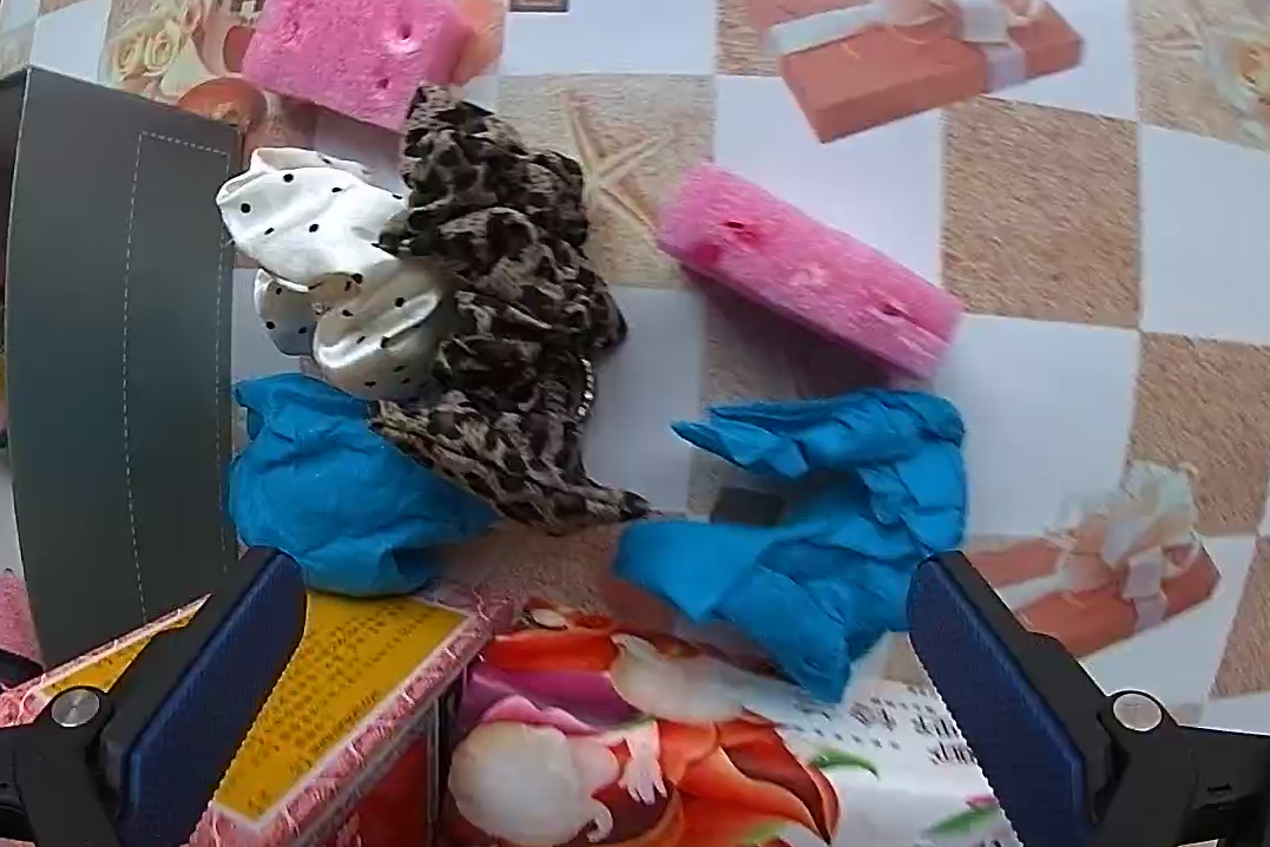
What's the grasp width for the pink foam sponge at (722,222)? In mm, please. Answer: roughly 21 mm
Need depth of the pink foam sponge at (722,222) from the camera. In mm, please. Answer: roughly 153 mm
